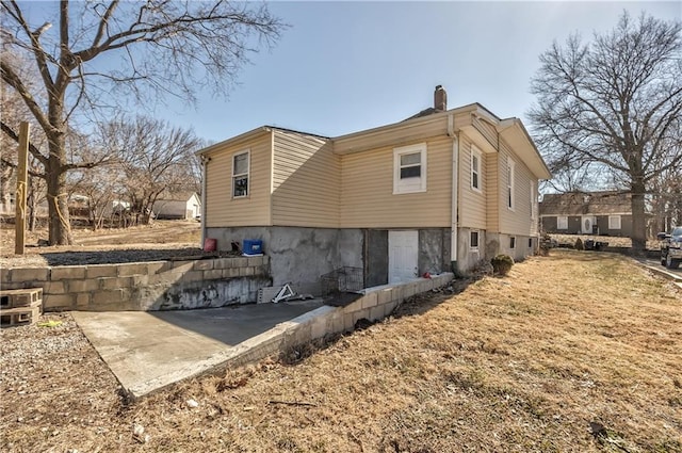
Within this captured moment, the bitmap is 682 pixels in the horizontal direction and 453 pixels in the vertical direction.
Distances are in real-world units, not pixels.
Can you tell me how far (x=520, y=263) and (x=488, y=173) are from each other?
3.90m

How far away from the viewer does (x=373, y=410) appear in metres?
2.97

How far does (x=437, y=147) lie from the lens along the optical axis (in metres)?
8.53

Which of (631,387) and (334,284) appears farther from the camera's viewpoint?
(334,284)

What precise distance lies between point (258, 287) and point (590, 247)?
22.0m

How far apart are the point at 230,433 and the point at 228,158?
8.85 meters

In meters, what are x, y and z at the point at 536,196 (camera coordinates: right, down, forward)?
(10.01, -1.53, 17.22)

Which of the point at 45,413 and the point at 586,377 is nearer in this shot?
the point at 45,413

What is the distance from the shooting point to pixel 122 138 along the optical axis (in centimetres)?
2219

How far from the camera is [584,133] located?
2145 centimetres

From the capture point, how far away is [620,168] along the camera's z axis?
2053cm

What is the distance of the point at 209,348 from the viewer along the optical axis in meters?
4.61

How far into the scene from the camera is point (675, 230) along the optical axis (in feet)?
48.3

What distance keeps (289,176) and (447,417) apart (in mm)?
7311

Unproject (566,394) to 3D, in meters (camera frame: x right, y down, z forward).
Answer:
(2.10, 1.57, 3.13)

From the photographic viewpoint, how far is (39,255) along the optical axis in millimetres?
7586

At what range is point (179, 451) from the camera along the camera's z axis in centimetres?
237

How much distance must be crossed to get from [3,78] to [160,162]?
2190 centimetres

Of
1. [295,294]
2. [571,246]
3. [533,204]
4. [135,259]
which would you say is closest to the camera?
[135,259]

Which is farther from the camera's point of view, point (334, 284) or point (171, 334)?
point (334, 284)

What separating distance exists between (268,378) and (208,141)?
35.9 metres

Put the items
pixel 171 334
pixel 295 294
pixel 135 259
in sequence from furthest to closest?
pixel 295 294, pixel 135 259, pixel 171 334

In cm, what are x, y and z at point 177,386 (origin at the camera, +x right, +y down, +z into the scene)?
(-152, 148, 312)
